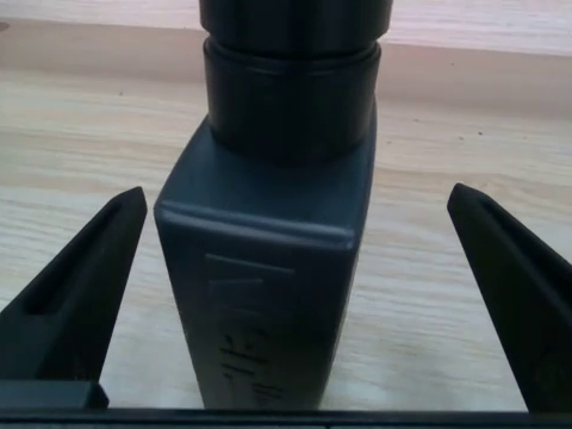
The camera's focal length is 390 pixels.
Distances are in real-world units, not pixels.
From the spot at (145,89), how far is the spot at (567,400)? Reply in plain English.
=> The vector from the spot at (145,89) to the spot at (567,400) has a length of 31.5 cm.
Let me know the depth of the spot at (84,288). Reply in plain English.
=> Relative to the camera, the spot at (84,288) sits at a depth of 7.9 cm.
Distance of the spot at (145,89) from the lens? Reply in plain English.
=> From where the picture was taken, the spot at (145,89) is about 30.7 cm away.
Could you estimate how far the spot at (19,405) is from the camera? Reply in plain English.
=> From where the picture was taken, the spot at (19,405) is about 5.6 cm away.
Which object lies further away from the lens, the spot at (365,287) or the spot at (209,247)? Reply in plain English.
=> Of the spot at (365,287) and the spot at (209,247), the camera is farther from the spot at (365,287).
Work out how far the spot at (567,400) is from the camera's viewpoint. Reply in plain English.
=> The spot at (567,400) is at a depth of 7.5 cm.
